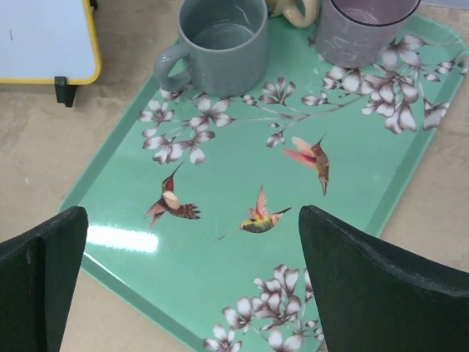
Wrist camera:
> How far ahead of your fingertips is the mug @ (x=222, y=53), counting only the way the gripper faces? Round it. Spell it out.
twenty-three centimetres
> Estimate the distance between the fingertips and the green tray @ (x=203, y=282). Round it. Spell it out.
twenty-five centimetres
> Looking at the image, is the mug @ (x=222, y=53) situated on the gripper's left or right?
right
